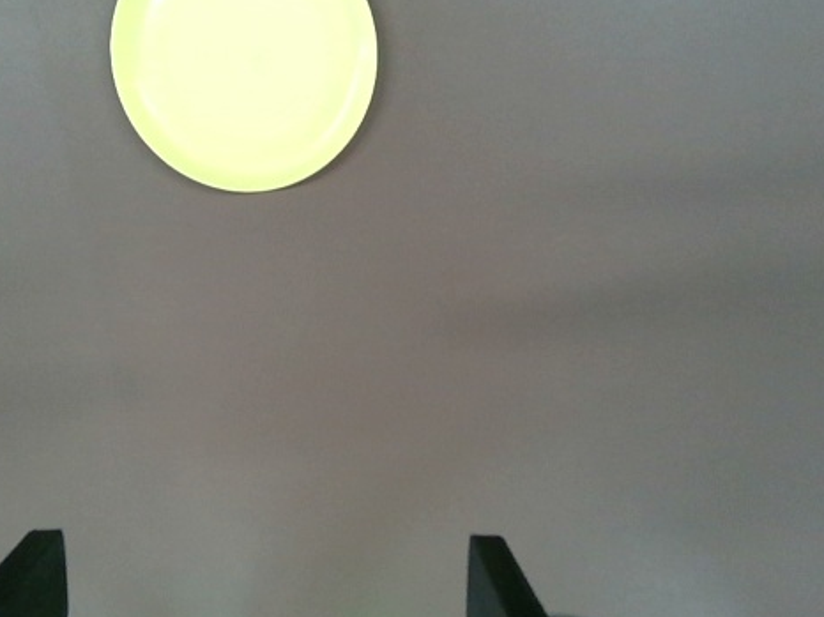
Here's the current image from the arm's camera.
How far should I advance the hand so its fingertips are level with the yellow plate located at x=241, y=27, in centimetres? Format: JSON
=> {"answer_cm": 34.0}
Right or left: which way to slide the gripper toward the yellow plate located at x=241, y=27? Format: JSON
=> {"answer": "left"}
